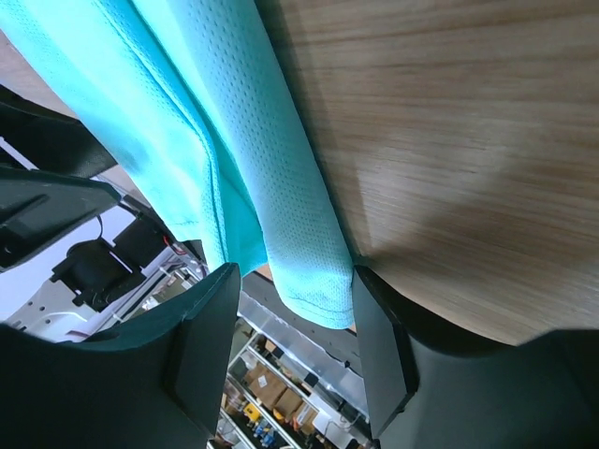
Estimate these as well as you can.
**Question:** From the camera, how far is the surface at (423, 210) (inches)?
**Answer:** 4

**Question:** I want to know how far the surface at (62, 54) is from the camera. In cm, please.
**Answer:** 16

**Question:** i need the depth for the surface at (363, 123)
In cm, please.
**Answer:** 8

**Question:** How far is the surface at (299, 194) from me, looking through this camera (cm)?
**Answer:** 11

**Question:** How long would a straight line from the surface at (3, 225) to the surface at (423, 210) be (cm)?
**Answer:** 23

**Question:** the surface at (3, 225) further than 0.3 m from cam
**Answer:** no

